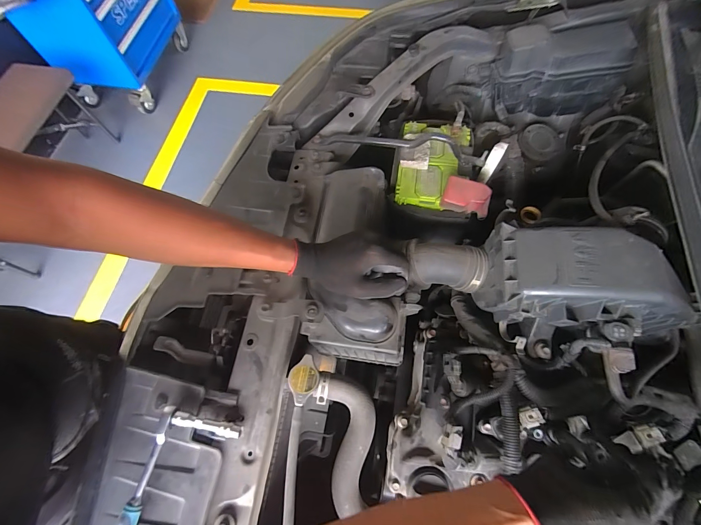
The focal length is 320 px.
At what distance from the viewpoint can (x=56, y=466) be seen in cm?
43.6

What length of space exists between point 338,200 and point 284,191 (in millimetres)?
110

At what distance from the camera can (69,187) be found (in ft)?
0.860

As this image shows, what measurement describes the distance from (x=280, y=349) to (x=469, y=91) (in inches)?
25.67

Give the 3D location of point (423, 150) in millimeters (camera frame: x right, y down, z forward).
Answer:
(131, -201, 571)

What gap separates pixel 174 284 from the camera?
0.524 metres

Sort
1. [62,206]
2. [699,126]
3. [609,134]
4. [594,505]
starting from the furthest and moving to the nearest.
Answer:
[609,134], [699,126], [594,505], [62,206]

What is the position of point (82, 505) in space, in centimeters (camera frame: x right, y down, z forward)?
(-33.9, 30.9, 40.2)

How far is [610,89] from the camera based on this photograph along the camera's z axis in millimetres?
620

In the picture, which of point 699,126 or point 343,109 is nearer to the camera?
point 699,126

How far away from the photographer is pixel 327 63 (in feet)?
2.094

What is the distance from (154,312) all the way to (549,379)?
1.943 feet

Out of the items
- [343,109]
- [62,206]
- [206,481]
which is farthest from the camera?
[343,109]

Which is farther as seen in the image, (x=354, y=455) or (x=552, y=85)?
(x=552, y=85)

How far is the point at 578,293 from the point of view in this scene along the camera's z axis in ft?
1.273

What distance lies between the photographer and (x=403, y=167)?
0.577 metres

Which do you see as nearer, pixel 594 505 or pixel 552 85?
pixel 594 505

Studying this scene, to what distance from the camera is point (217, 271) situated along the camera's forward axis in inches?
20.28

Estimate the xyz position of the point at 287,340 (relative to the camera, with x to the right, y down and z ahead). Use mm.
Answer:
(-93, 115, 465)

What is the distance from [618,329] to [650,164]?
37.8cm

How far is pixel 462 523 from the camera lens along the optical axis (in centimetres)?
28.7

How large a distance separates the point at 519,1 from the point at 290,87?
0.465 m

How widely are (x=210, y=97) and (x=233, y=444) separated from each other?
2074 millimetres
